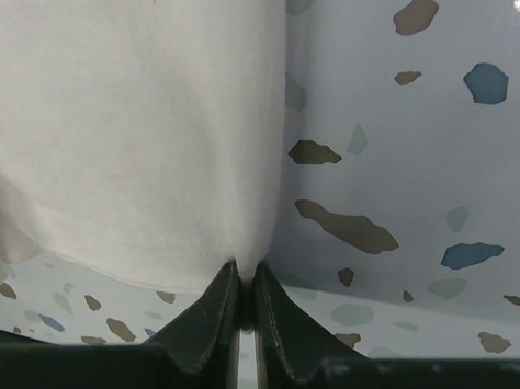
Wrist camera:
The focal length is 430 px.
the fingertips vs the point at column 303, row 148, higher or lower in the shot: Lower
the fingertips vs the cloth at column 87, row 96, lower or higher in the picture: Lower
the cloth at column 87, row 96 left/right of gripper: Left
